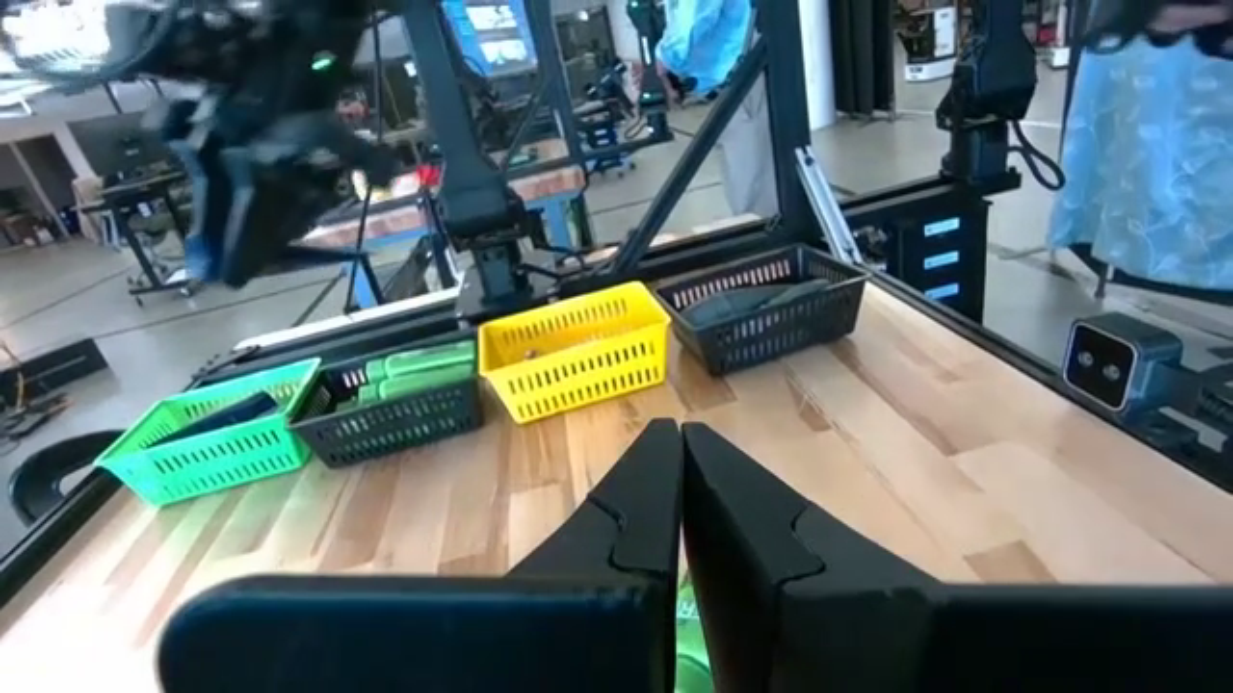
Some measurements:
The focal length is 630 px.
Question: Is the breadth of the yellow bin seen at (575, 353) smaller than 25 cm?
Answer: Yes.

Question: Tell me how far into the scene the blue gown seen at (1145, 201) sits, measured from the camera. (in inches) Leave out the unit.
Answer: 76.4

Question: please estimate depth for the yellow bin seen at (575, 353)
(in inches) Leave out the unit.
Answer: 19.0

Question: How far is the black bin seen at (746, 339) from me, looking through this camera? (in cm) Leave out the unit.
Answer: 50.1

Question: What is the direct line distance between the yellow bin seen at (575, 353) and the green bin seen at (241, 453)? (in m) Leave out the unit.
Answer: 0.282

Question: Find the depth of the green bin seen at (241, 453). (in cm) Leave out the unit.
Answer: 49.8

